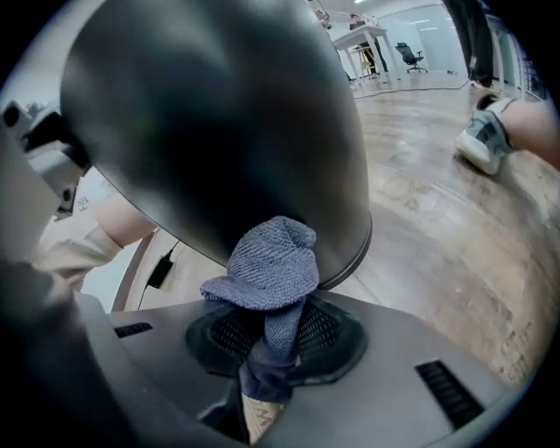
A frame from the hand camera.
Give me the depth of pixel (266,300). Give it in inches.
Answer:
2.6 inches.
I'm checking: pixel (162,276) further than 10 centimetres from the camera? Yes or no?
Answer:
Yes.
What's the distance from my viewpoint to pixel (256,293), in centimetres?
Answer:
6.7 centimetres.
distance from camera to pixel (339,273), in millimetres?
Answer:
132 millimetres.
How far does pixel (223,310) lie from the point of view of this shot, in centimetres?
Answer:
6.2 centimetres.
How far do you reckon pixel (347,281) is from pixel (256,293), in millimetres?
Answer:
116 millimetres.
